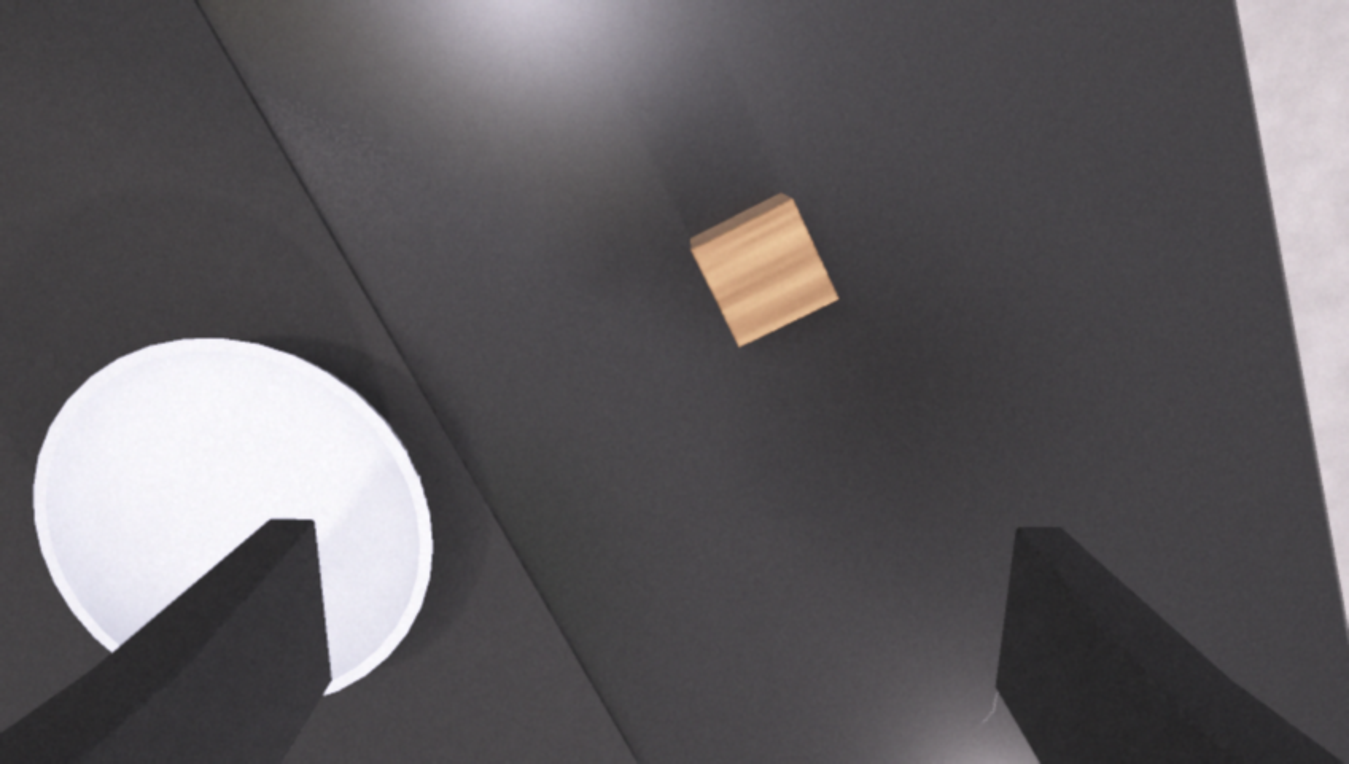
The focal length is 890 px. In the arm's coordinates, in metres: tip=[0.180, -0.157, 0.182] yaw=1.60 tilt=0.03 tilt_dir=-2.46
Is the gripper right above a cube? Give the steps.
Cube: pixel (762, 268)
Going straight down, the gripper lands at: (677, 347)
Gap right in the picture ≈ 0.020 m
Gap up in the picture ≈ 0.024 m
Picture right, in the arm's axes = (cos(yaw), sin(yaw)) = (cos(1.60), sin(1.60)) = (-0.029, 1.000)
Picture up, in the arm's axes = (-sin(yaw), cos(yaw)) = (-1.000, -0.029)
Move = gap right × picture right + gap up × picture up = 0.020 × (-0.029, 1.000) + 0.024 × (-1.000, -0.029) = (-0.025, 0.019) m
New position = tip + move = (0.180, -0.157) + (-0.025, 0.019) = (0.155, -0.138) m
Distance to move = √((-0.025)² + 0.019²) = 0.031 m
Lined up (within 0.02 m)? 0.031 ≥ 0.02, so no
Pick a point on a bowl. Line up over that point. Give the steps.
Bowl: pixel (213, 476)
Going straight down, the gripper lands at: (677, 347)
Gap right in the picture ≈ -0.127 m
Gap up in the picture ≈ -0.036 m
Picture right, in the arm's axes = (cos(yaw), sin(yaw)) = (cos(1.60), sin(1.60)) = (-0.029, 1.000)
Picture up, in the arm's axes = (-sin(yaw), cos(yaw)) = (-1.000, -0.029)
Move = gap right × picture right + gap up × picture up = -0.127 × (-0.029, 1.000) + (-0.036) × (-1.000, -0.029) = (0.040, -0.126) m
New position = tip + move = (0.180, -0.157) + (0.040, -0.126) = (0.220, -0.283) m
Distance to move = √(0.040² + (-0.126)²) = 0.132 m
Lined up before the move (within 0.02 m)? 0.132 ≥ 0.02, so no
